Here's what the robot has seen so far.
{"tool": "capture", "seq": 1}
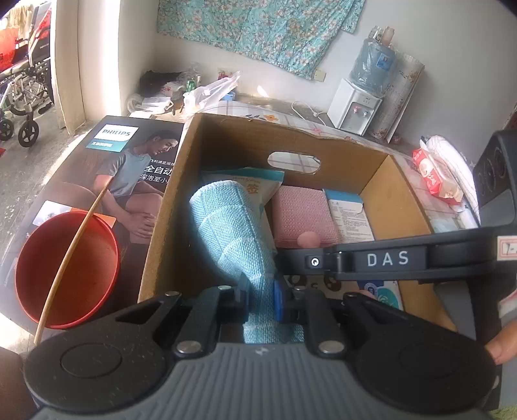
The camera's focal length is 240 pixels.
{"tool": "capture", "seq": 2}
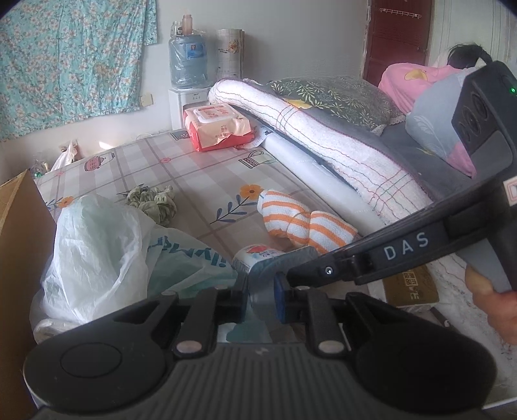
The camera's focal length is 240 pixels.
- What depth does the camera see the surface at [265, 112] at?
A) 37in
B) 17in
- B) 17in
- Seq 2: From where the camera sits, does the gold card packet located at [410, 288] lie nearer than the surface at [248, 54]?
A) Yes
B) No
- A) Yes
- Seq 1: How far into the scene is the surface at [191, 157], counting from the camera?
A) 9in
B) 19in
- A) 9in
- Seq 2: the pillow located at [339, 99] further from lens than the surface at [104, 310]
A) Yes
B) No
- A) Yes
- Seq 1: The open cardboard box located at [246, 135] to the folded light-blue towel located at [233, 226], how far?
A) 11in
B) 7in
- B) 7in
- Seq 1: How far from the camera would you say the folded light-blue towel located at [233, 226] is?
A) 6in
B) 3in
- A) 6in
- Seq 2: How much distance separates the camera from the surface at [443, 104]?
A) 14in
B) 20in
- A) 14in
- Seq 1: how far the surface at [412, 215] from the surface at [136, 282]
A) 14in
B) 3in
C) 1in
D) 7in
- A) 14in
